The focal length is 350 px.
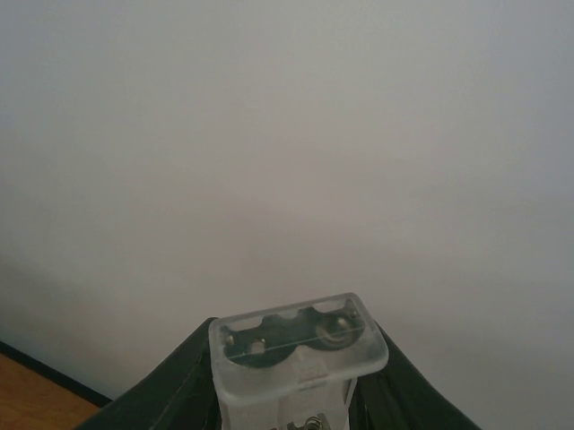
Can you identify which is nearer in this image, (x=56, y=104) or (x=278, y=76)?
(x=278, y=76)

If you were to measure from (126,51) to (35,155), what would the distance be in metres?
0.23

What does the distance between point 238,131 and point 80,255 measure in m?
0.33

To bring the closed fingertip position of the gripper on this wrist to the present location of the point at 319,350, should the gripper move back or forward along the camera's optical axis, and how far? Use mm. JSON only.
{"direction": "back", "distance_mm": 29}

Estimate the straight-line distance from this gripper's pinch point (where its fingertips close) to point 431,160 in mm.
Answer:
263

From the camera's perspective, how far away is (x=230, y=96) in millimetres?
360

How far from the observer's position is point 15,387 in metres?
0.57

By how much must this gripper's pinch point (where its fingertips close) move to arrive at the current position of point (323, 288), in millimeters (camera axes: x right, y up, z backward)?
(39, -50, -291)

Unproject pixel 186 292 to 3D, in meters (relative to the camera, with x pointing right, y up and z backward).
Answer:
(-0.131, -0.104, -0.461)

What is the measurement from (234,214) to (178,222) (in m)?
0.08

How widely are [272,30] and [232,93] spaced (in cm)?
7.2

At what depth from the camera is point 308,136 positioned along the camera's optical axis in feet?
1.13

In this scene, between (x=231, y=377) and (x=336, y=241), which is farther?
(x=336, y=241)

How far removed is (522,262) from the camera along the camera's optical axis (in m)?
0.31

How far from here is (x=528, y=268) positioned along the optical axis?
30.9 centimetres

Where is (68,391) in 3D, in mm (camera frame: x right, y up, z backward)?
(-363, -298, -578)

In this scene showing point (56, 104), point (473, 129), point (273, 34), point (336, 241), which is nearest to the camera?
point (473, 129)

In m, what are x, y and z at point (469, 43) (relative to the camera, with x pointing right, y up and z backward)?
(0.146, 0.136, -0.277)

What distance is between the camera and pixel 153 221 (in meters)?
0.45

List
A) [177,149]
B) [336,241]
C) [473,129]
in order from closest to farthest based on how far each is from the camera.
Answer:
[473,129], [336,241], [177,149]

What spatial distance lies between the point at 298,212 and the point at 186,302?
0.695 feet

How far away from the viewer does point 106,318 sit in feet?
1.76

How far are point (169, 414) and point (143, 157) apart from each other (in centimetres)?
41.3

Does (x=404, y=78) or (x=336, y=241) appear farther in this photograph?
(x=336, y=241)

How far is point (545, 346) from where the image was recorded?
32.2 cm

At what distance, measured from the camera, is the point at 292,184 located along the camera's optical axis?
1.196 feet

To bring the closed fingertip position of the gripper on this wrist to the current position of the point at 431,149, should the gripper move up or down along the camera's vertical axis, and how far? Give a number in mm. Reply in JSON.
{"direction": "up", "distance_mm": 89}
